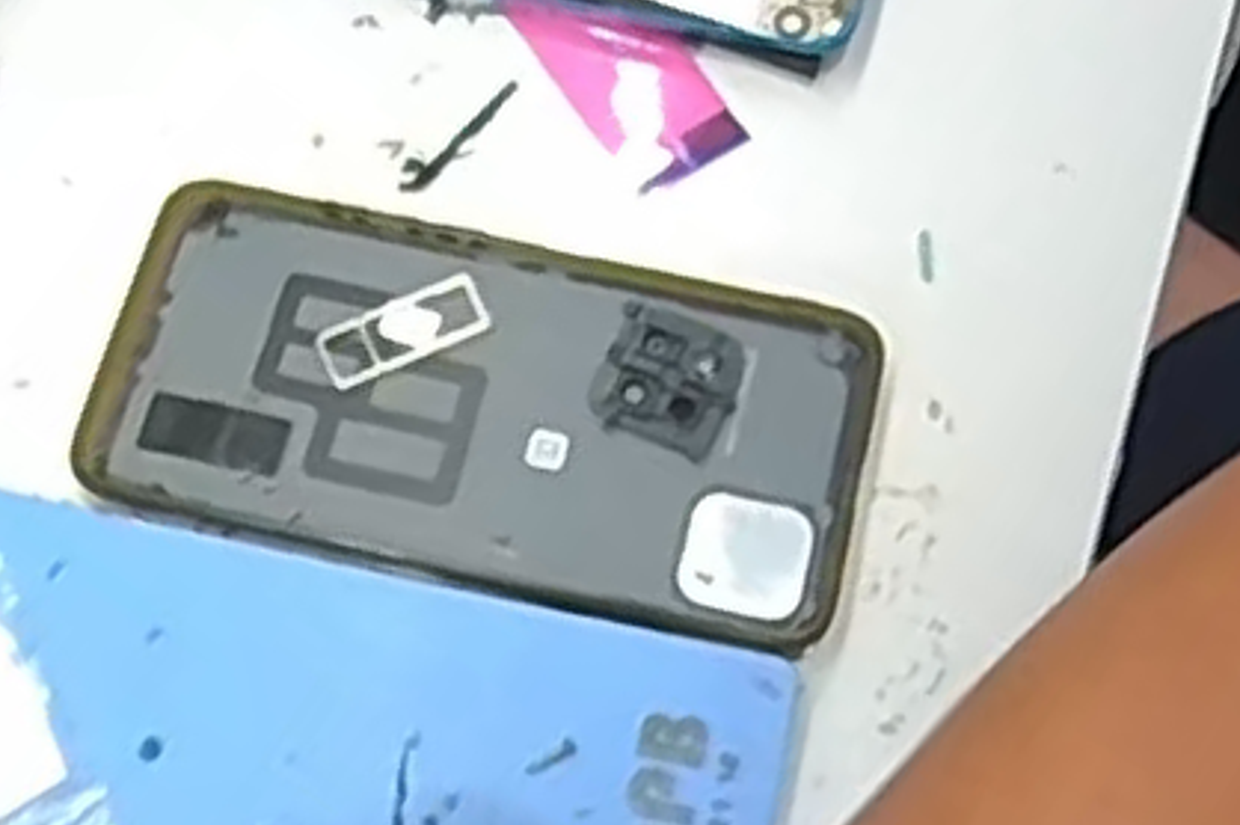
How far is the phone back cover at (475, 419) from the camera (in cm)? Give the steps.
Opposite edges: (111, 332), (860, 496)
Physical size ≈ 16.8 cm
Size in the image = sqrt((860 - 111)^2 + (496 - 332)^2) = 767 px
Focal length ≈ 1760 px
Distance from the camera = focal length * physical size / size in the image = 1760 * 16.8 / 767 = 38.6 cm
